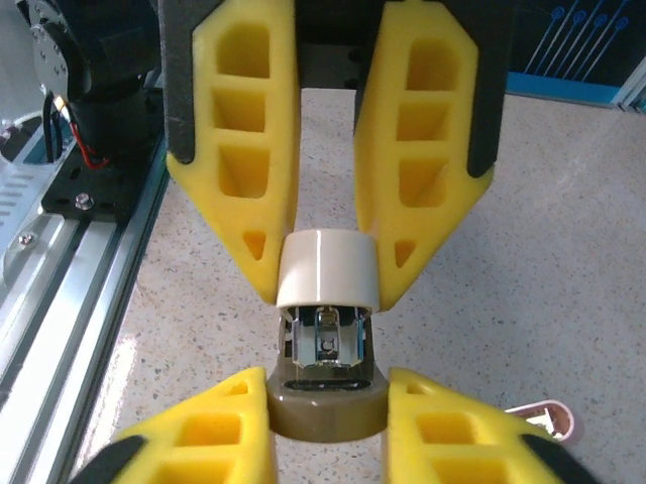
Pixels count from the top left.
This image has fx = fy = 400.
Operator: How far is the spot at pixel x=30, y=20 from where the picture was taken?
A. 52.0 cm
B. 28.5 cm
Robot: B.
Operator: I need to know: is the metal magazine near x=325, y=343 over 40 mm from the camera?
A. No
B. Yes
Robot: B.
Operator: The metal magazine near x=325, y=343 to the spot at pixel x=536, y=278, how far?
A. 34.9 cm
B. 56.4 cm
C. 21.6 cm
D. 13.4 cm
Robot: A.
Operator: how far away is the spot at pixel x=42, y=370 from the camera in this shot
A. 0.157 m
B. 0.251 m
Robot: B.
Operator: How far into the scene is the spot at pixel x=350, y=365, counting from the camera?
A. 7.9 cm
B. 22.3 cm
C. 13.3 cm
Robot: A.
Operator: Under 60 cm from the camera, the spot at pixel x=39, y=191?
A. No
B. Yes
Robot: B.
